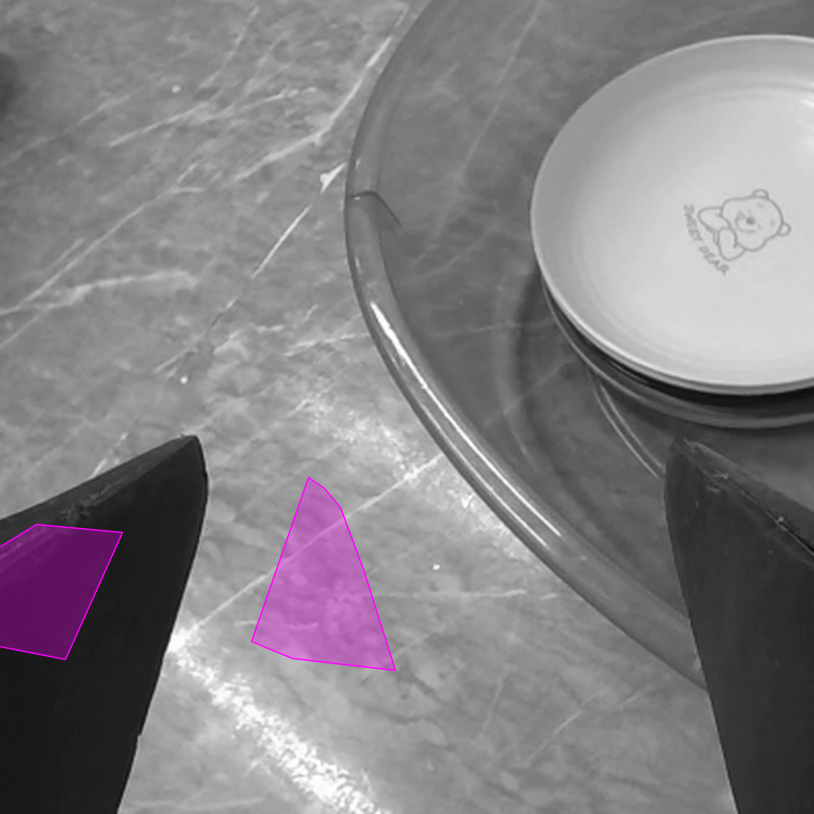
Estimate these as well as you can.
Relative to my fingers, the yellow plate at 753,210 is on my right.
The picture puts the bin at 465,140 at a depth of 51.8 cm.
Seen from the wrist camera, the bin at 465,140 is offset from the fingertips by 0.6 cm to the right.
